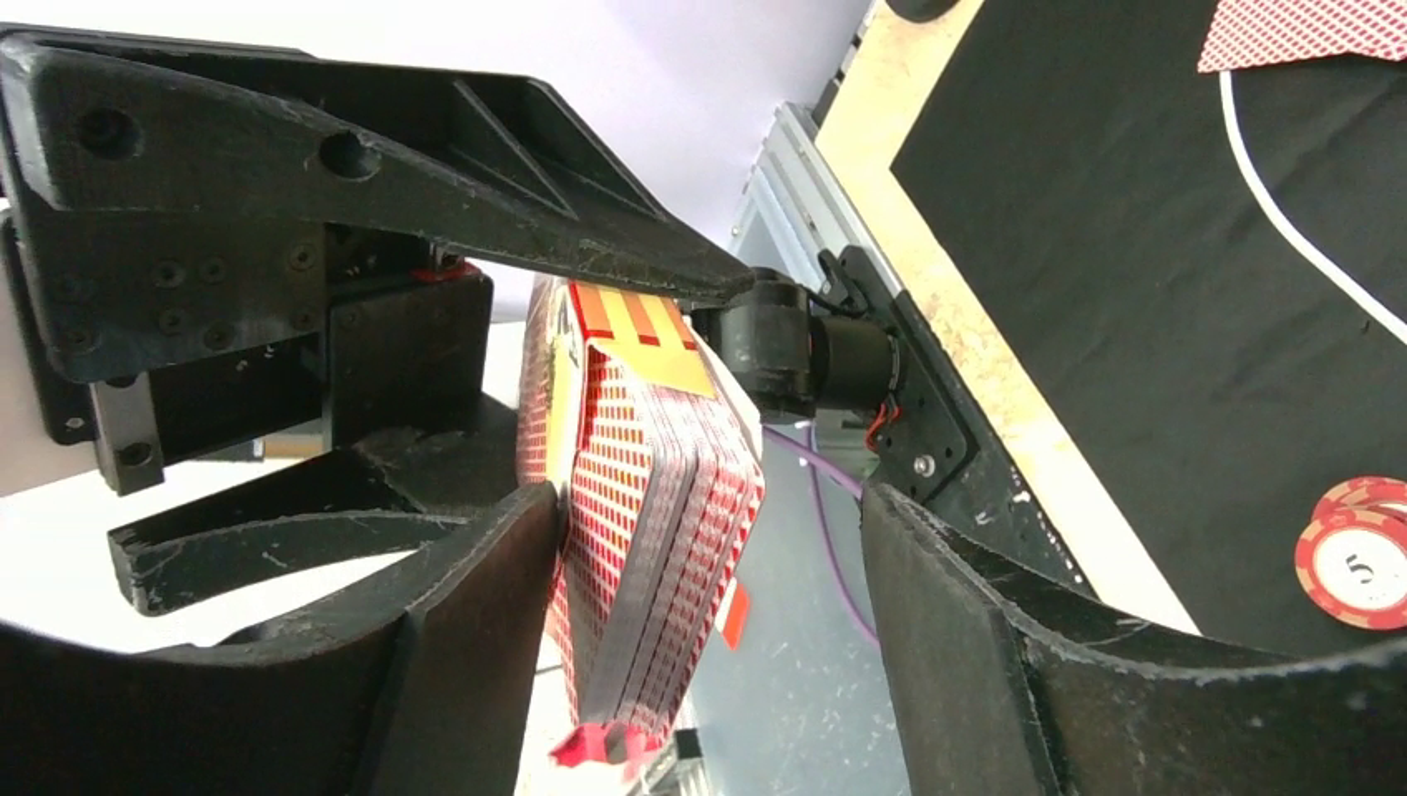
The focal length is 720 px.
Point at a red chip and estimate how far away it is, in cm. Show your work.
Location: (1351, 551)
Endpoints: (1350, 509), (1350, 624)
Span in pixels = 624 - 509 = 115 px
Actual span ≈ 3.9 cm
Depth = focal length * actual span / span in pixels = 720 * 3.9 / 115 = 24.4 cm
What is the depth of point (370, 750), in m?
0.068
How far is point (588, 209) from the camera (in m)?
0.154
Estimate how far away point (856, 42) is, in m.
0.588
